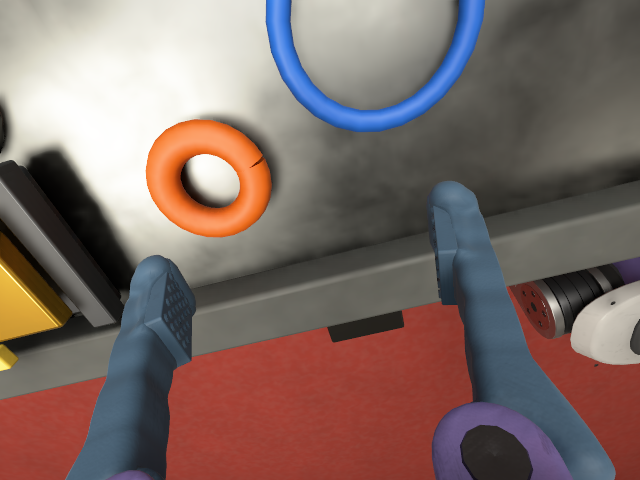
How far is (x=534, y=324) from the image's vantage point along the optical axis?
754mm

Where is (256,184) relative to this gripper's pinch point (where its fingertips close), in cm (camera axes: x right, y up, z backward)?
(-3.5, 4.0, -8.2)

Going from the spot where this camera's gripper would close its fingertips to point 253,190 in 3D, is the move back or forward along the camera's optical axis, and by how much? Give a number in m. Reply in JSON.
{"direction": "forward", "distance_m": 0.084}

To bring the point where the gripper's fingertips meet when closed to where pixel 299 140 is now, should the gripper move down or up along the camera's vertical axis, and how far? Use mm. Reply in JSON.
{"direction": "up", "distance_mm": 72}

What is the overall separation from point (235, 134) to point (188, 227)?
0.074 m

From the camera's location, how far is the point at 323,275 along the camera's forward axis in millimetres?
250

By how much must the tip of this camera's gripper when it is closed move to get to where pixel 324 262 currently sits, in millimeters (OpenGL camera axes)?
(11, -15, -129)

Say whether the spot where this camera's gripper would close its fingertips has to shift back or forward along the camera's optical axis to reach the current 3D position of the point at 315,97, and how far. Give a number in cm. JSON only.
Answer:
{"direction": "forward", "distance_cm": 6.4}

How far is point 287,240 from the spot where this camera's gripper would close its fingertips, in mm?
132

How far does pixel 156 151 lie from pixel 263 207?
75 mm

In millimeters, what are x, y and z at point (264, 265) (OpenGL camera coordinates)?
(-47, -21, -277)

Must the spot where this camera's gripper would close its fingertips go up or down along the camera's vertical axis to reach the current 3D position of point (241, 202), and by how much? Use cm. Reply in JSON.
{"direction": "up", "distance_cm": 2.9}

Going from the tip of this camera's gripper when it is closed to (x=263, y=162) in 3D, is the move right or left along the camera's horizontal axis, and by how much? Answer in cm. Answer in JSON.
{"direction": "left", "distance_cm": 3.0}

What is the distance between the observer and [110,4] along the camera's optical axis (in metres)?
0.182

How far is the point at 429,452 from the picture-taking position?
2.247 metres

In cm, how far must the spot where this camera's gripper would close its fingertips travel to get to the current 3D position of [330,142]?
11.7

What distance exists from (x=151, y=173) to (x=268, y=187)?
0.074 m

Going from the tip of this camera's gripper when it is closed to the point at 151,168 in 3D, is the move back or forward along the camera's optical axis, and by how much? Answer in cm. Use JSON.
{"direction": "forward", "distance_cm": 7.4}

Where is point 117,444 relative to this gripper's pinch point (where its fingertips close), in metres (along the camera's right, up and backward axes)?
(-0.036, -0.040, 0.066)

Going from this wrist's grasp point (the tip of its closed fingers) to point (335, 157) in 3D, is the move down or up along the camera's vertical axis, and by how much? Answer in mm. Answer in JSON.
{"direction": "up", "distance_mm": 62}
